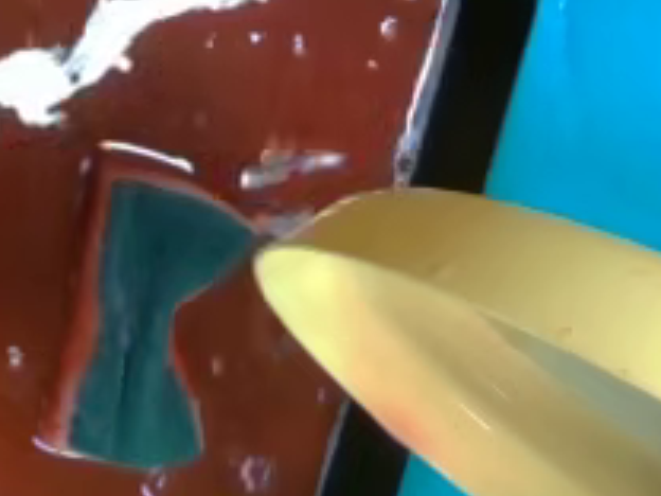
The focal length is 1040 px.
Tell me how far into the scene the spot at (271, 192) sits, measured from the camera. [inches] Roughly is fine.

14

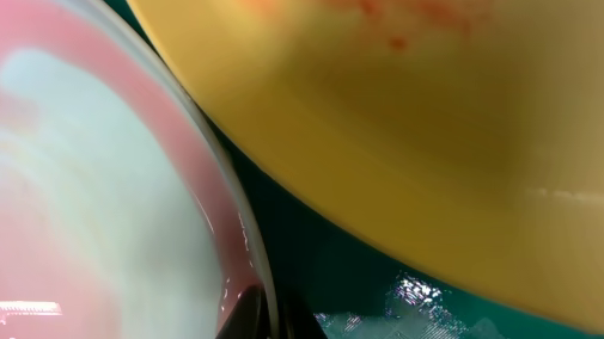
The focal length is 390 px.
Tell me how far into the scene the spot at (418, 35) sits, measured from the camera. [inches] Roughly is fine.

3

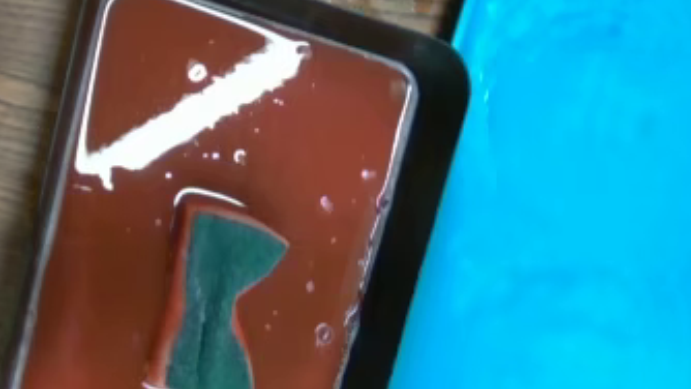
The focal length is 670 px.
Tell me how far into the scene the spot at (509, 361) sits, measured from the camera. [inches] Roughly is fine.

17

